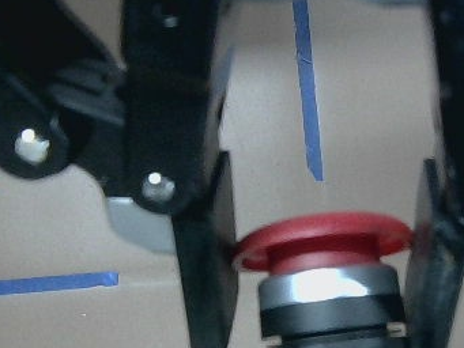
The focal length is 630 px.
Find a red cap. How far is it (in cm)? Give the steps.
Location: (328, 238)
Opposite edges: (319, 213), (325, 266)
Span in the image = √((325 − 319)² + (266 − 213)²) = 53 px
Real span ≈ 1.0 cm
Distance = focal length × real span ÷ span in the image = 630 × 1.0 ÷ 53 = 11.9 cm
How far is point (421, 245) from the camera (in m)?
0.12
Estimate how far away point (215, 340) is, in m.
0.13
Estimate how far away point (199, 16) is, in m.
0.08
